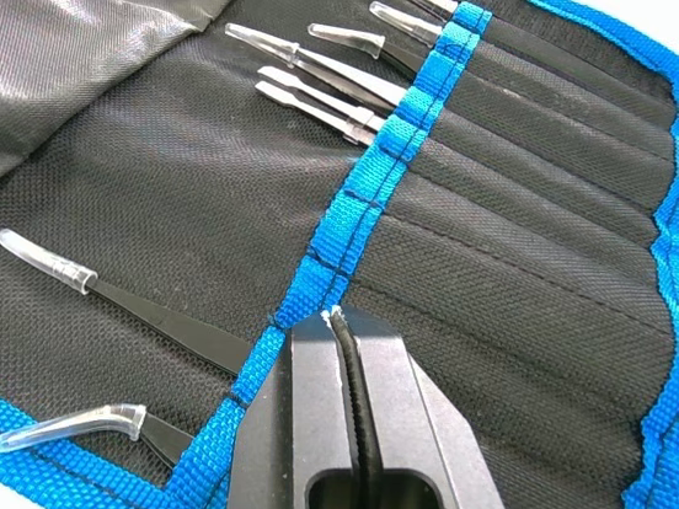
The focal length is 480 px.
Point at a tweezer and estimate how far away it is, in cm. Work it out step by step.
Position in the image: (226, 351)
Endpoints: (1, 230), (244, 361)
Span in the image = sqrt((244 - 1)^2 + (361 - 230)^2) = 276 px
Physical span ≈ 6.5 cm
Distance from the camera = focal length * physical span / span in the image = 480 * 6.5 / 276 = 11.3 cm
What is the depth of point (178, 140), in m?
0.13
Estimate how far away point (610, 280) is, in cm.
13.1
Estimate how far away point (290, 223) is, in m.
0.13
